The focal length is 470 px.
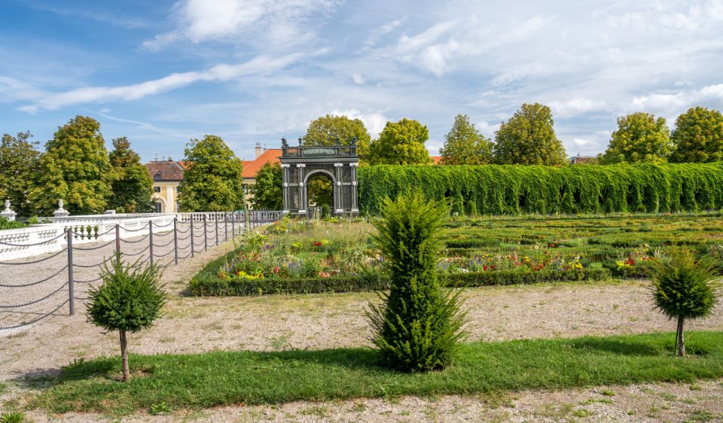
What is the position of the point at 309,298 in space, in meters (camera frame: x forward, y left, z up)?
(9.32, 1.02, -1.72)

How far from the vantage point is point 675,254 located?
565 cm

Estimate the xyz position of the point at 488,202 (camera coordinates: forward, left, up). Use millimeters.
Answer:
(35406, -9529, 707)

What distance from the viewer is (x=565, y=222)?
79.0ft

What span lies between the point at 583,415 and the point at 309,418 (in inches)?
95.0

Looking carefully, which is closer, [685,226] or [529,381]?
[529,381]

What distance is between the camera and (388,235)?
5.12 m

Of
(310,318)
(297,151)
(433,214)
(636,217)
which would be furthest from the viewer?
(297,151)

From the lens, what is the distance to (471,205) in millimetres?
35312

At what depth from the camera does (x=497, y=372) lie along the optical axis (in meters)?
4.94

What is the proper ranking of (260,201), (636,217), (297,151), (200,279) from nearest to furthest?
(200,279)
(636,217)
(297,151)
(260,201)

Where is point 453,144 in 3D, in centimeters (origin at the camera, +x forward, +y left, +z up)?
(4738, -919, 670)

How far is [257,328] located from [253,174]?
61.1 meters

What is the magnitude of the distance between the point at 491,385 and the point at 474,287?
556 centimetres

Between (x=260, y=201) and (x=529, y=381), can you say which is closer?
(x=529, y=381)

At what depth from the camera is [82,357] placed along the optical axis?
236 inches

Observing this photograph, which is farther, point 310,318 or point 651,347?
point 310,318

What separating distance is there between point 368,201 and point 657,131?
97.2ft

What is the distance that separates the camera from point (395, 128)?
45.0 meters

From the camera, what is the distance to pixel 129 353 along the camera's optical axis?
5949mm

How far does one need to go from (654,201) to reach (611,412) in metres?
37.4

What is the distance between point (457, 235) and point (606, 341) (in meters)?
11.8

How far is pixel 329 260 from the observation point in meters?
12.0
